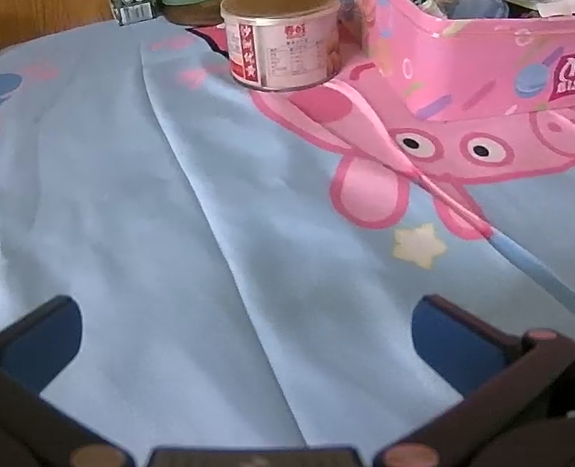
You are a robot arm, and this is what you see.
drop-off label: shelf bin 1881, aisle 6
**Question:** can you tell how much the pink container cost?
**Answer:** no, the photo doesn't show what it cost, so i can't tell.

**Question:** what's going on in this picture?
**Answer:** a gripper with blue pads is held over a light blue cloth with pink cartoon characters and a star on it, with a can and a pink spotted container near the top.

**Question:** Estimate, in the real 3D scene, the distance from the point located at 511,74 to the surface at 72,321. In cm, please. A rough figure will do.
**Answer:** 28cm.

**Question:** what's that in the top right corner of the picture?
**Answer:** it's a pink container with colourful spots on it, with some stuff inside.

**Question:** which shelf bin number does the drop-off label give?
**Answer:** the label says shelf bin 1881.

